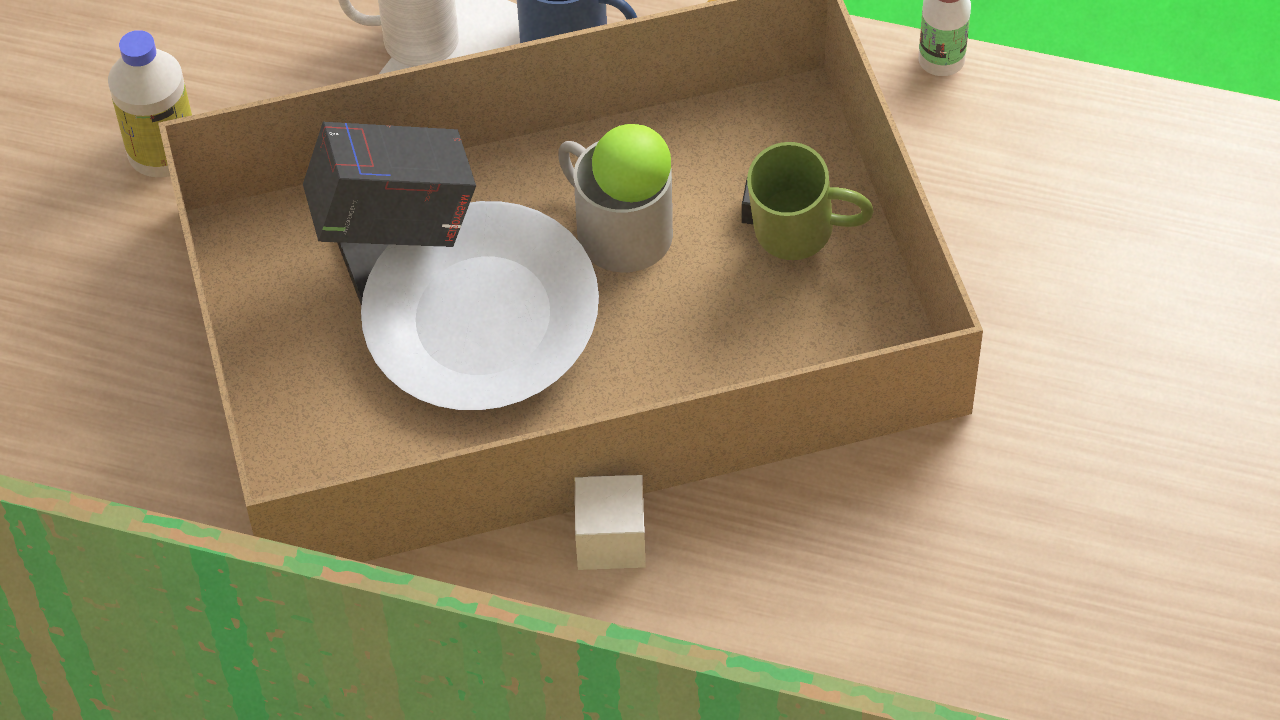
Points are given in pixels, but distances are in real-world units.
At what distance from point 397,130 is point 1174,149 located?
69.4 cm

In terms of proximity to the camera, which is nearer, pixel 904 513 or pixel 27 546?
pixel 27 546

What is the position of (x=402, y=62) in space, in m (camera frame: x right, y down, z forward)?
(-0.217, -0.272, 2.615)

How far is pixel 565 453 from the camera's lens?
2265 mm

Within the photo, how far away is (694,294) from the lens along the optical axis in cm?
245.7

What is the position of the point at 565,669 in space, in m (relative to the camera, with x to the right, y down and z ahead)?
(-0.050, 0.207, 1.906)

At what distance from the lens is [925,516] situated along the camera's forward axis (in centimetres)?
232.7

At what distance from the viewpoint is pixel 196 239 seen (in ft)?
8.211

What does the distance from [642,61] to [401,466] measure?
1.632ft

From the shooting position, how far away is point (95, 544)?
1.954 metres

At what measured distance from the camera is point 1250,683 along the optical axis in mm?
2233

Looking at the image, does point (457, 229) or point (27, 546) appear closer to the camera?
point (27, 546)

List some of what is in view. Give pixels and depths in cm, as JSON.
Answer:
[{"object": "box", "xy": [388, 184], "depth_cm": 235.4}, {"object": "mug", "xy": [797, 201], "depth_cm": 246.7}]

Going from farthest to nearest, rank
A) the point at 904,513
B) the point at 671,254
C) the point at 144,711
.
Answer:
the point at 671,254
the point at 904,513
the point at 144,711

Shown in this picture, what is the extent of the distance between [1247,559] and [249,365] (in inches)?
33.24

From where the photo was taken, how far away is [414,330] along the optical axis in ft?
7.967

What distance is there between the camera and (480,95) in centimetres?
250.3

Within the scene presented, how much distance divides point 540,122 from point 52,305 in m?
0.458
